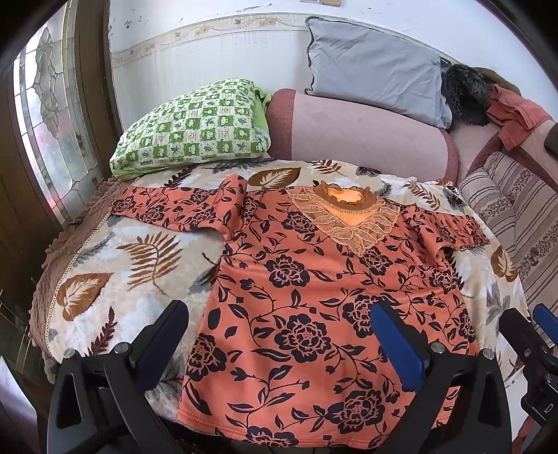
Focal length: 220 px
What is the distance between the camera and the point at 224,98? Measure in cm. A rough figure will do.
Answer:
54
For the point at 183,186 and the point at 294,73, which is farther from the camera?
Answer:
point at 294,73
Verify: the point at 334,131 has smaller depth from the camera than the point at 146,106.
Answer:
Yes.
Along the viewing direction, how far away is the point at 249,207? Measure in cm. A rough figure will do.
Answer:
45
